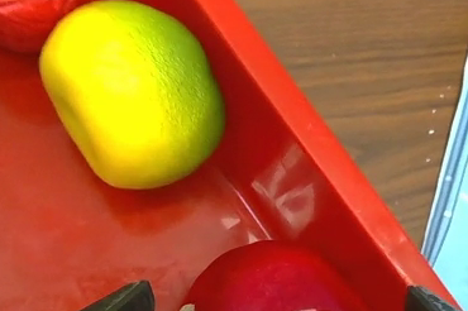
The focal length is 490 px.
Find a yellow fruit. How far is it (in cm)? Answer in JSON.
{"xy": [125, 71], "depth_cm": 16.9}
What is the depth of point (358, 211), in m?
0.174
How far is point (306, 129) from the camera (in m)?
0.177
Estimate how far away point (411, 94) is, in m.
0.292
